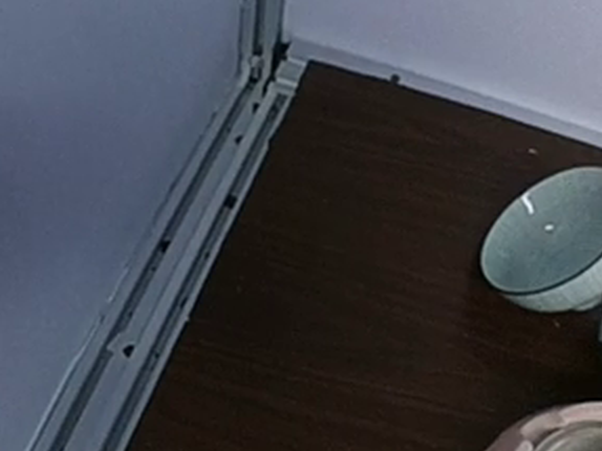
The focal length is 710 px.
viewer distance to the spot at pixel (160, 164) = 492mm
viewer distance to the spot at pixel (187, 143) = 531mm
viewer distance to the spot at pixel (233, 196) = 501mm
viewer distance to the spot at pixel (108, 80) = 371mm
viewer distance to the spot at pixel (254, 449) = 392mm
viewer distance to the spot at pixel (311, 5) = 589mm
